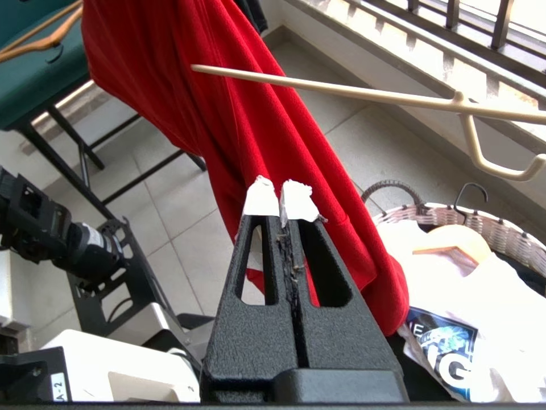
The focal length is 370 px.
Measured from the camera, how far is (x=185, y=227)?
1.306m

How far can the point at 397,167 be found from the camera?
3.807 ft

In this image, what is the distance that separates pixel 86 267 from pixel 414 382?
56.5 centimetres

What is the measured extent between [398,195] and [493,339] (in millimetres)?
609

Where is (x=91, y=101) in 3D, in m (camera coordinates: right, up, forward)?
(-0.733, 0.419, 1.436)

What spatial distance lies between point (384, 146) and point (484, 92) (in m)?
0.378

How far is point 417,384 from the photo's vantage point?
0.572 meters

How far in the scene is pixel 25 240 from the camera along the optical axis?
498 mm

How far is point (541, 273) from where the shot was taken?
0.621m

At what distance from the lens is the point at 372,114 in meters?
1.299

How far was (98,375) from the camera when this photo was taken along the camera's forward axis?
346 millimetres

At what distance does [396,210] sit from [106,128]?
4.358 ft

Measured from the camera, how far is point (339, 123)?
132.5 cm

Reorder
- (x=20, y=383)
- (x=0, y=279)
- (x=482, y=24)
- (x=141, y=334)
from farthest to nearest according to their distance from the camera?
(x=0, y=279) > (x=482, y=24) > (x=141, y=334) > (x=20, y=383)

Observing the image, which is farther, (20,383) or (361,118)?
(361,118)

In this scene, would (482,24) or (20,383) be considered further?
(482,24)

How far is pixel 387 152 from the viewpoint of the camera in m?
1.200

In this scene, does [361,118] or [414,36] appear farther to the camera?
[361,118]

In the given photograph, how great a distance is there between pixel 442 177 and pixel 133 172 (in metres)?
1.183

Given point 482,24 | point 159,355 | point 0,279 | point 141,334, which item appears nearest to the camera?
point 159,355

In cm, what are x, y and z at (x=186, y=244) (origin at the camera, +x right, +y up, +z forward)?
(-30.0, -13.6, 126.6)

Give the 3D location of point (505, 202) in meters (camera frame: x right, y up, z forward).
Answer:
(0.601, 0.007, 0.995)

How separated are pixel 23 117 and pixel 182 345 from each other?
80.2 cm
